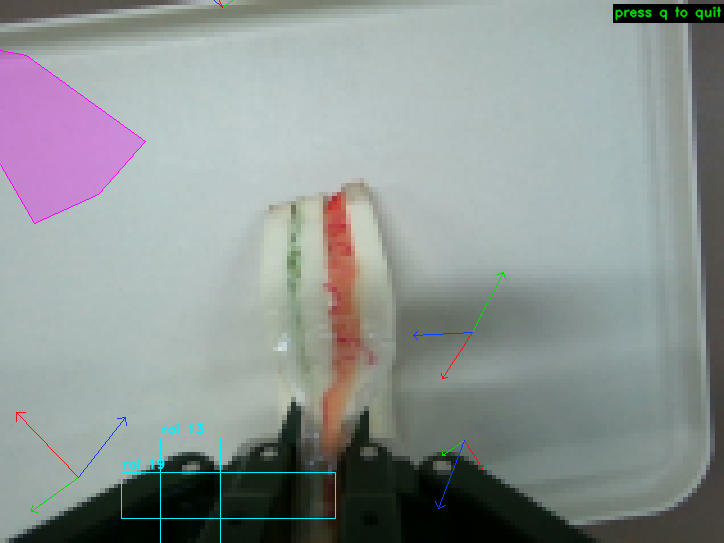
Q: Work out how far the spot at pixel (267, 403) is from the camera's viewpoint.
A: approximately 8.5 in
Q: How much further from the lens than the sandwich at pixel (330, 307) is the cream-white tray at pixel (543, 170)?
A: approximately 2.5 in
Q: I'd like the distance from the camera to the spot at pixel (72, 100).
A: approximately 7.9 in
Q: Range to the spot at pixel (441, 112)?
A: approximately 8.1 in
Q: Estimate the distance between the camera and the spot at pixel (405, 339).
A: approximately 8.4 in
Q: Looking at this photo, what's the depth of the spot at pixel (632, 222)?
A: approximately 8.4 in
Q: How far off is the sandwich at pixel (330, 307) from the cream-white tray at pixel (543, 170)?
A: approximately 5.1 in
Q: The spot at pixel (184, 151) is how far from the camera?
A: approximately 8.0 in
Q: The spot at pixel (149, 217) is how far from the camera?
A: approximately 8.1 in
